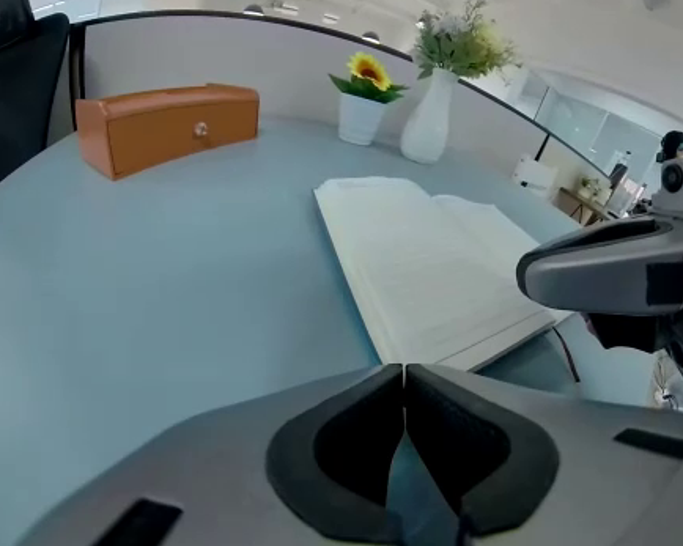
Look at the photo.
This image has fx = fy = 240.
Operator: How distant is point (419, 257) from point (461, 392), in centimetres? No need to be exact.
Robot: Close to 12 centimetres.
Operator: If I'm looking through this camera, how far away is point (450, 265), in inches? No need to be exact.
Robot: 7 inches.
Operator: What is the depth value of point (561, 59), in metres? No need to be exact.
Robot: Approximately 1.64 metres.
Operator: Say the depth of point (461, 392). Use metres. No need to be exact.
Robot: Point (461, 392) sits about 0.07 metres away.
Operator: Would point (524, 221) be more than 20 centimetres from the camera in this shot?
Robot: Yes
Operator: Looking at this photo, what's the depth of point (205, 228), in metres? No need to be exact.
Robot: It's roughly 0.18 metres from the lens.
